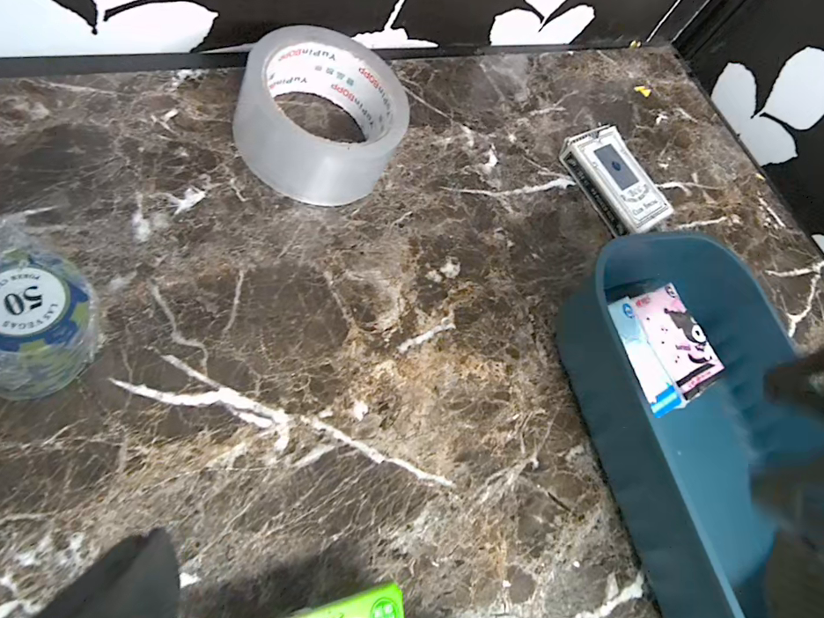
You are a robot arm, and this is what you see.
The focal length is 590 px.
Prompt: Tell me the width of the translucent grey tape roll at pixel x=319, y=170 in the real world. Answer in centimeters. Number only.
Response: 9.1

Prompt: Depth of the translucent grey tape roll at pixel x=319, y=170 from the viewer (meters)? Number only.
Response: 0.343

